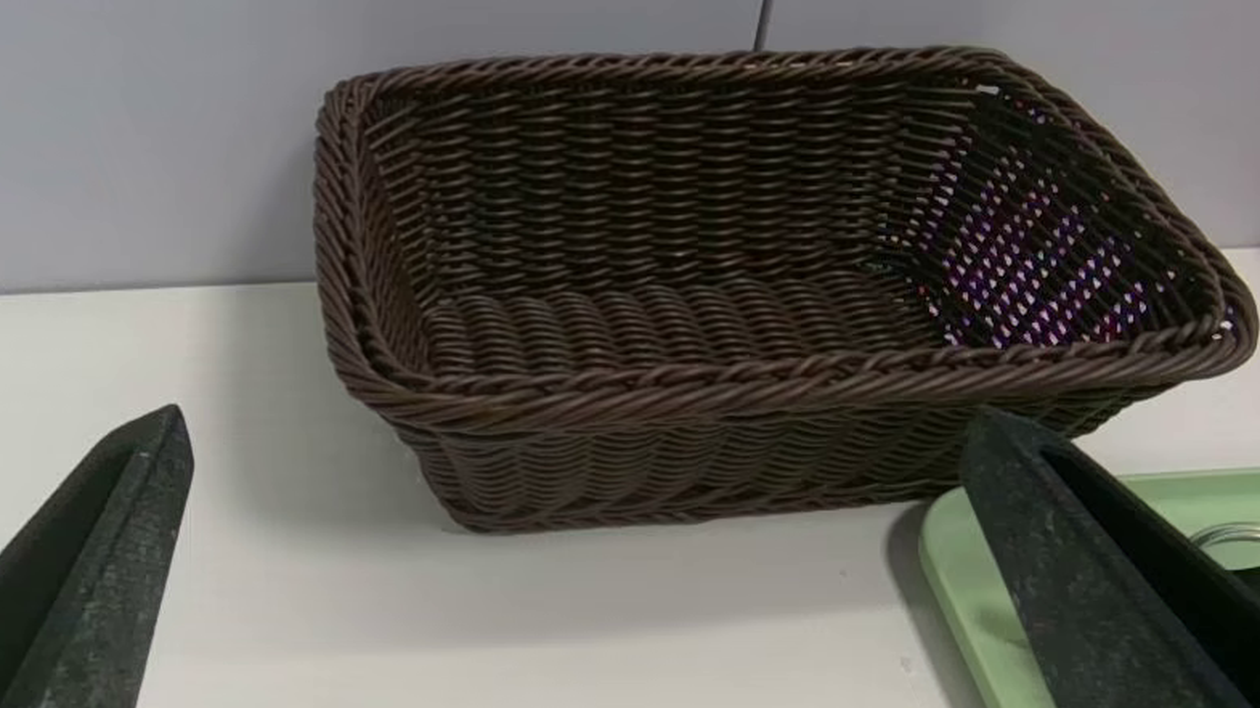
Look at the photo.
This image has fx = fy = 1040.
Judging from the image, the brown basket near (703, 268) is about 29.8 cm long.
